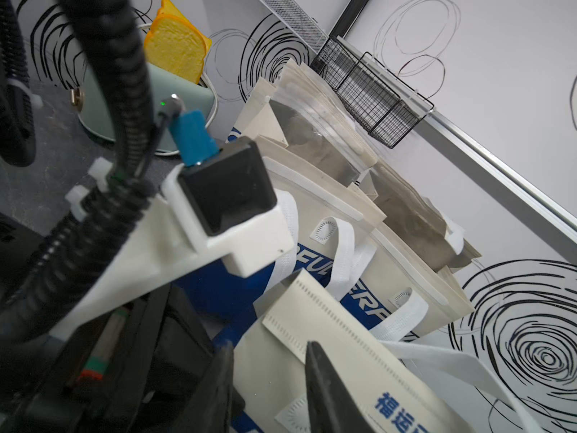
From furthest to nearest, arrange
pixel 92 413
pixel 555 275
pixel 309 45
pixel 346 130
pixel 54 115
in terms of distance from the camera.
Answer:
pixel 309 45
pixel 555 275
pixel 54 115
pixel 346 130
pixel 92 413

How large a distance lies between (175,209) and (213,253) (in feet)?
0.064

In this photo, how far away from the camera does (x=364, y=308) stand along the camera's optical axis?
14.84 inches

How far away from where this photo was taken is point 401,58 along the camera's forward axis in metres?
0.706

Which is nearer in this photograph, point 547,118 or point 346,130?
point 346,130

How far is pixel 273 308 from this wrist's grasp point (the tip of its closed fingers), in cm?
3.3

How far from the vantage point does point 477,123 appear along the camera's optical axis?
59.3 cm

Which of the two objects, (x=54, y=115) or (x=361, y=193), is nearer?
(x=361, y=193)

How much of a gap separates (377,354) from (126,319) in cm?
12.4

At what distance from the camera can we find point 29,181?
31.1cm

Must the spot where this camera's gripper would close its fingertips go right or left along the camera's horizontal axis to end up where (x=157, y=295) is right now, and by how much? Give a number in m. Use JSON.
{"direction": "left", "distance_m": 0.057}

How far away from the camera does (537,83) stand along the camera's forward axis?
1.758 ft

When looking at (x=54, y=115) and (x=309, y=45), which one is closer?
(x=54, y=115)

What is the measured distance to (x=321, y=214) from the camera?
0.937 ft

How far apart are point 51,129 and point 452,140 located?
0.811m

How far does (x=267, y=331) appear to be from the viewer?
13.0 centimetres

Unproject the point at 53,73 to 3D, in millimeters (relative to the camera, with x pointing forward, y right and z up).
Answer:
(489, -518, 294)

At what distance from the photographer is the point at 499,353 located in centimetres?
56.0

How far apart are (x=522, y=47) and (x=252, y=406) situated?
31.07 inches

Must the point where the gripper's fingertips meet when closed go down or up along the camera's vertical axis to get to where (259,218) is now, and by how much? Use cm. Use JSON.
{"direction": "up", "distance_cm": 5.0}

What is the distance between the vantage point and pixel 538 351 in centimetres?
52.6

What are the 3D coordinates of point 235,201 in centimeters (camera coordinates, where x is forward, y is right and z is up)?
(8.5, -1.9, 0.5)

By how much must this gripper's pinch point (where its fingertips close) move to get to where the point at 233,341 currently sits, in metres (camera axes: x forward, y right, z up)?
(0.073, -0.032, -0.032)

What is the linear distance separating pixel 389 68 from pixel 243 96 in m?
0.447

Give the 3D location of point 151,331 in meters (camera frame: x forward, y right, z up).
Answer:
(0.096, -0.057, -0.044)

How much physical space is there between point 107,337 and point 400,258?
0.337 meters

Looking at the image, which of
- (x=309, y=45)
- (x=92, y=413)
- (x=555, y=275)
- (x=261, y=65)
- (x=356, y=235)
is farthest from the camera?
(x=261, y=65)
